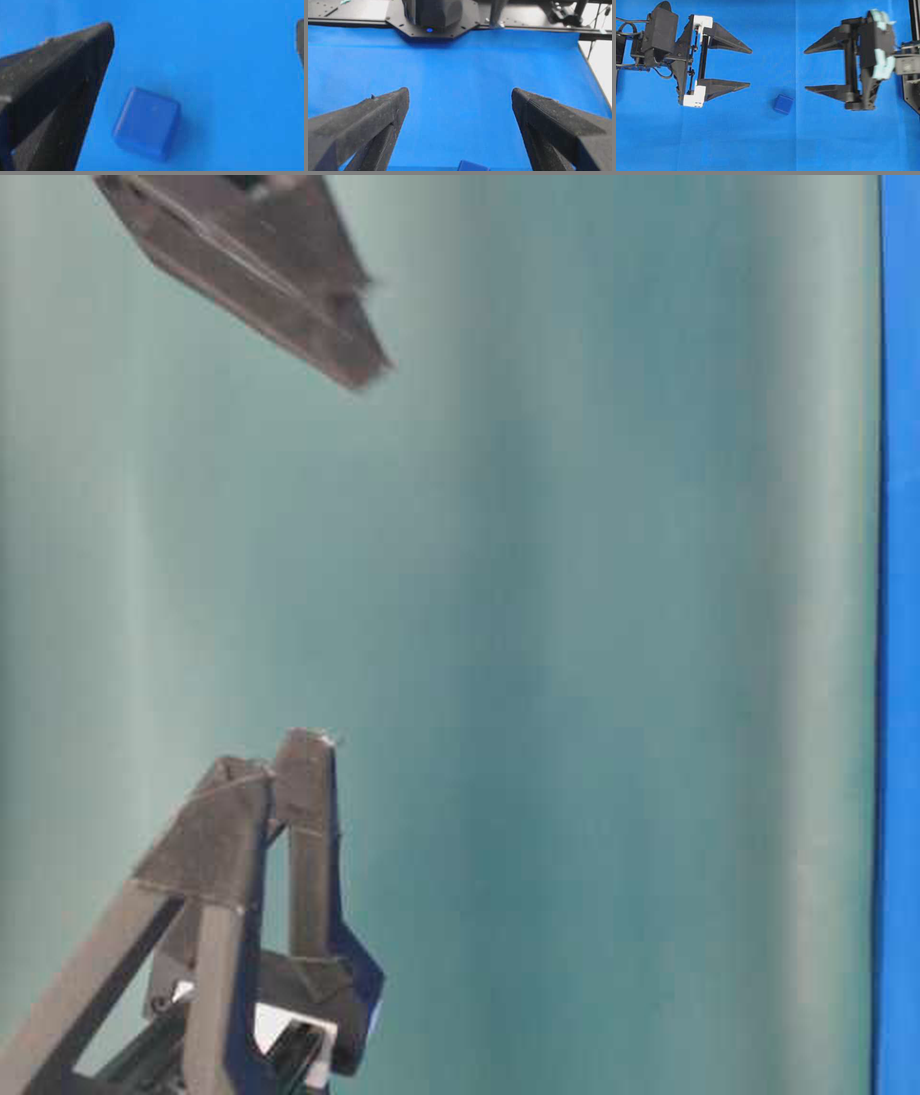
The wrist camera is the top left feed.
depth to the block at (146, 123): 37.1 centimeters
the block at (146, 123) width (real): 4.7 centimeters
